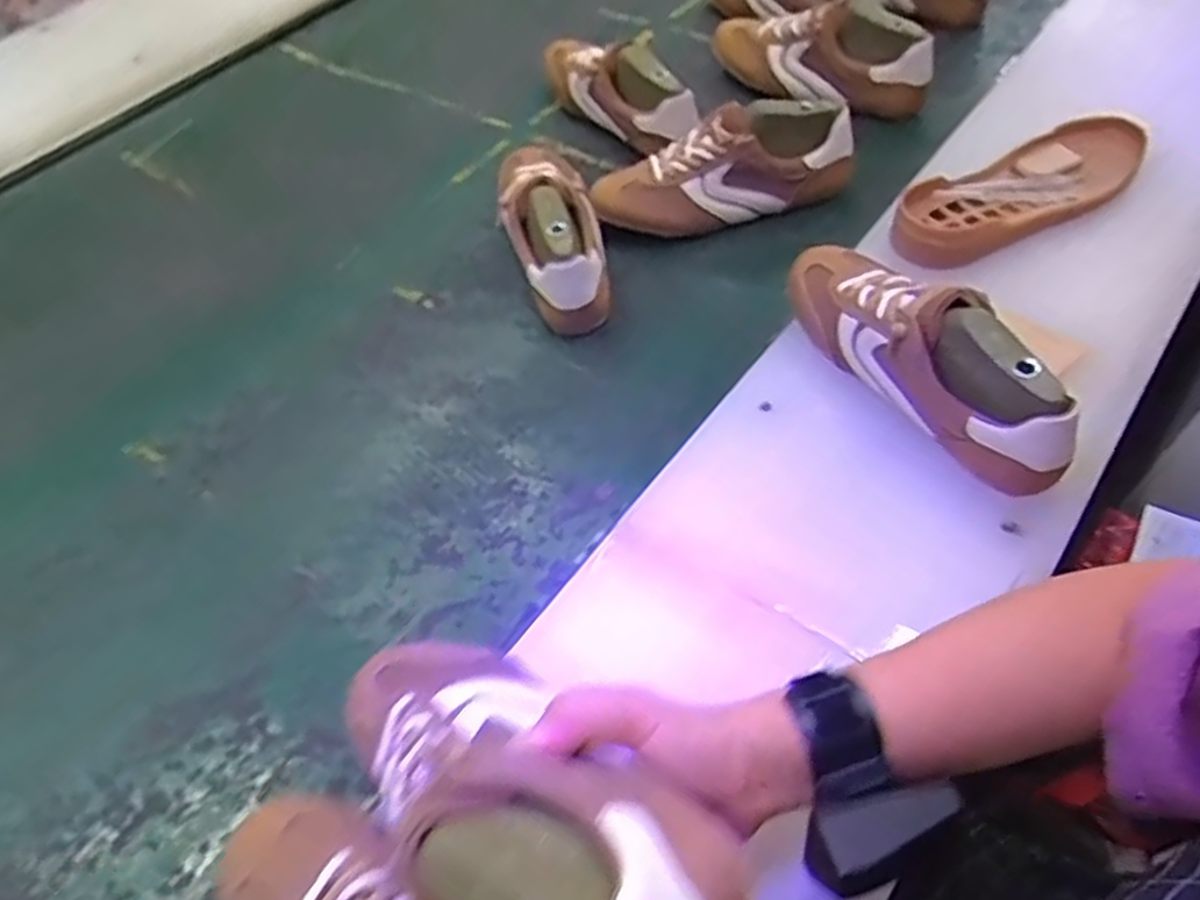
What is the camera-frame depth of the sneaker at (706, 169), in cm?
81.7
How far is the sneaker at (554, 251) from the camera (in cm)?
77.5
